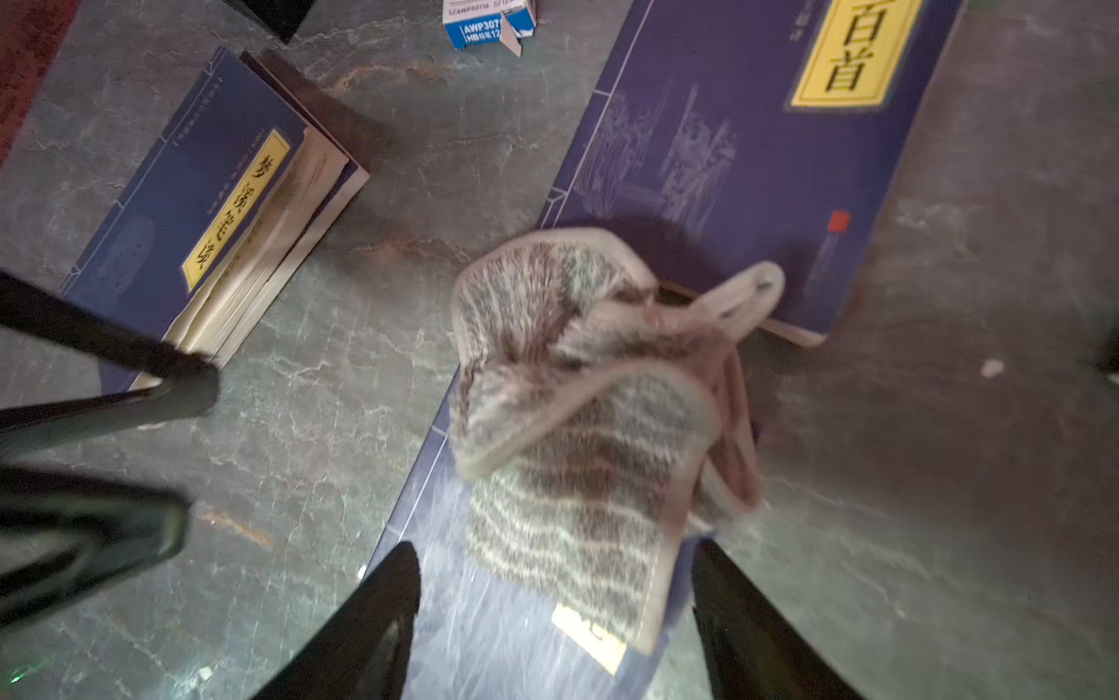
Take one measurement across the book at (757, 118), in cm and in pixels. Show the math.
True size ≈ 13.3 cm
Opposite edges: (609, 55), (892, 177)
Size in pixels = √((892 − 609)² + (177 − 55)²) = 308 px
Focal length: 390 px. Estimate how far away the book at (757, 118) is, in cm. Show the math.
Distance from the camera = focal length × true size ÷ size in pixels = 390 × 13.3 ÷ 308 = 16.8 cm
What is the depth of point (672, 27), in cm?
18.6
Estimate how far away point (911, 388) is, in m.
0.15
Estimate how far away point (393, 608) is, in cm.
8.2
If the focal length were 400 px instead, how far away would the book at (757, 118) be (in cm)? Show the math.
Distance from the camera = focal length × true size ÷ size in pixels = 400 × 13.3 ÷ 308 = 17.3 cm
